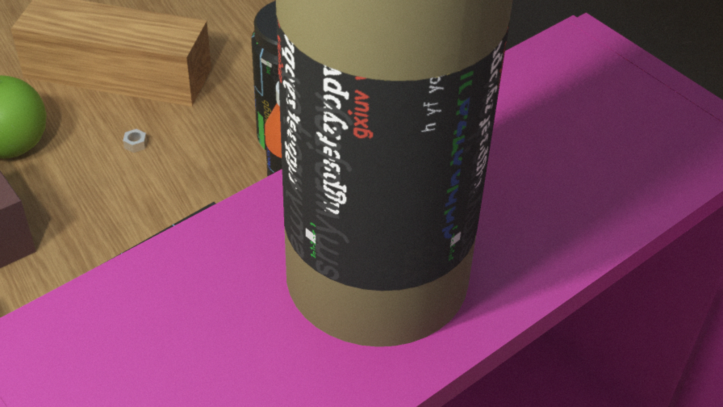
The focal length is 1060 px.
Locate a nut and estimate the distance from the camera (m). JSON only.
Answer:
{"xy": [132, 137], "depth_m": 0.992}

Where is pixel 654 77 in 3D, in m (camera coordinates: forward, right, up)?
(0.620, 0.171, 0.074)

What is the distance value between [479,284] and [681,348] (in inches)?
10.40

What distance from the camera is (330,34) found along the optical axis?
36.3 centimetres

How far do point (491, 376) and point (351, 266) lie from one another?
38.7 centimetres

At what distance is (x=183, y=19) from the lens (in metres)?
1.028

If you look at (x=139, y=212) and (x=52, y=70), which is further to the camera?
(x=52, y=70)

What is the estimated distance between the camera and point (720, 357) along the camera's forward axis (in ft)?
2.240

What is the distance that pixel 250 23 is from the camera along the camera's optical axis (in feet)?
3.692

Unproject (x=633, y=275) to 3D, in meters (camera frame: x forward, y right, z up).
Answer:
(0.717, 0.184, -0.049)

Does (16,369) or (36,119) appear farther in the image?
(36,119)

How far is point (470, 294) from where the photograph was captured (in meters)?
0.504

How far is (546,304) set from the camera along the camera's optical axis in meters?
0.501

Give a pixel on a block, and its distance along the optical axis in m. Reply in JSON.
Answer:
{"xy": [114, 49], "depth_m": 1.000}

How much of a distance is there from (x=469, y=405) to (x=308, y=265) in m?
0.360

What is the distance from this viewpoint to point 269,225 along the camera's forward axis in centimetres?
53.1

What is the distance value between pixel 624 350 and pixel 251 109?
445 millimetres

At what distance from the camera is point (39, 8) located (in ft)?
3.393
